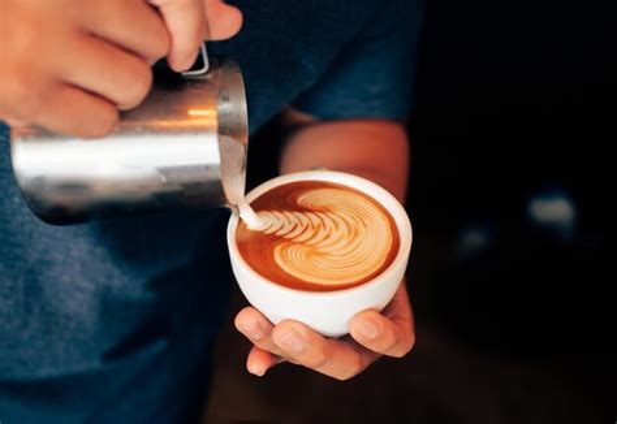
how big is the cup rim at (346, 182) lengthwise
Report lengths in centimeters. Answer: 11.2 centimeters.
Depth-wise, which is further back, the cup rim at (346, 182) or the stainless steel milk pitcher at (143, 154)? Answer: The cup rim.
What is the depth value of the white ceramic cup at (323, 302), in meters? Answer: 0.484 meters.
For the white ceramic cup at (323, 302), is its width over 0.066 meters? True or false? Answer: True.
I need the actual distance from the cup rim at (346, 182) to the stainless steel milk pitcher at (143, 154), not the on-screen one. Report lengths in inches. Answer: 6.4 inches.
